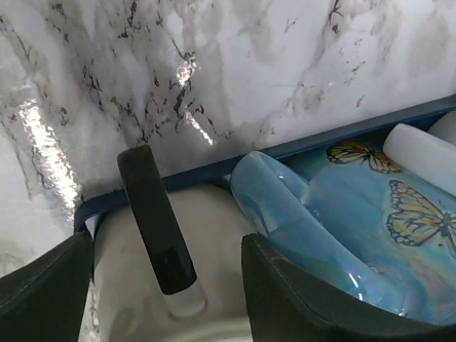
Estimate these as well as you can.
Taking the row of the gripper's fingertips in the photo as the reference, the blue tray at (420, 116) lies above it.
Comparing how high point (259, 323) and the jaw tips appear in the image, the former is lower.
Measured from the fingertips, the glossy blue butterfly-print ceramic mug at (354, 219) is 0.076 meters away.
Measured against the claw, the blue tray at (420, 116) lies right.
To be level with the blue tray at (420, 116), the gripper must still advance 0.074 meters.
